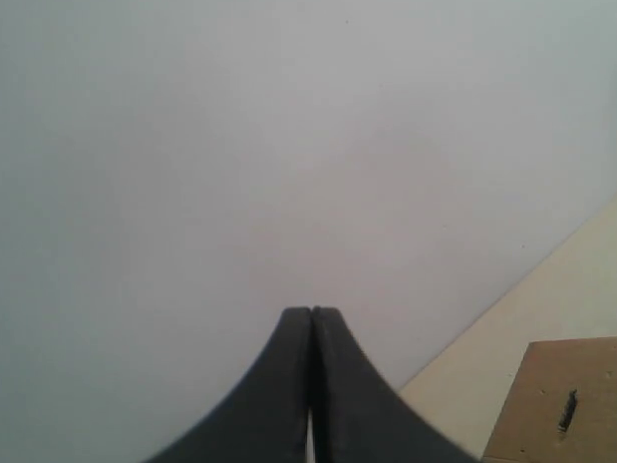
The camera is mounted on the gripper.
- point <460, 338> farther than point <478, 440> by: 21.0 centimeters.
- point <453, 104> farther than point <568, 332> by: 11.2 centimeters.
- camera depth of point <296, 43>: 71.7 centimeters.
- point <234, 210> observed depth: 72.1 centimeters.
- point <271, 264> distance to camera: 74.4 centimeters.
